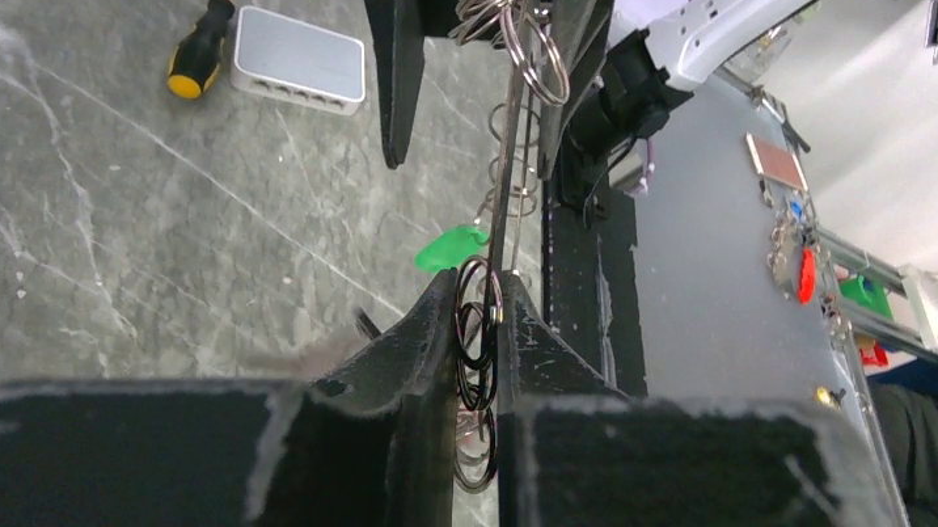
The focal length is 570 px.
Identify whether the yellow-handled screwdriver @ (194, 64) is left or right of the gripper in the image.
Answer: Left
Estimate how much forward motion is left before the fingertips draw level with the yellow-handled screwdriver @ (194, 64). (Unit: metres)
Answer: Around 0.251 metres
